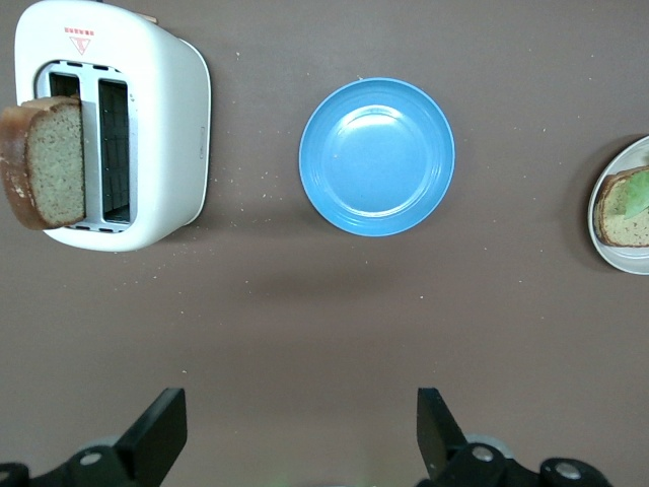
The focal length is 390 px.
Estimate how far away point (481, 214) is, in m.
0.548
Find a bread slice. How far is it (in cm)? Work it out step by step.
Location: (42, 136)
Endpoints: (39, 98), (44, 228)
Apparent size = sqrt((44 - 39)^2 + (228 - 98)^2) = 130 px
Actual size: about 10.4 cm
Depth = focal length * actual size / apparent size = 390 * 10.4 / 130 = 31.2 cm
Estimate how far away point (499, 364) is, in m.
0.616
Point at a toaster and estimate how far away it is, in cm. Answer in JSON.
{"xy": [138, 78], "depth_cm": 34.1}
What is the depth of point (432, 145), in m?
0.505
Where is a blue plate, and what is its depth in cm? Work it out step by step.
Location: (377, 149)
Endpoints: (376, 78), (376, 235)
Apparent size = 235 - 78 = 157 px
Actual size: about 19.6 cm
Depth = focal length * actual size / apparent size = 390 * 19.6 / 157 = 48.7 cm
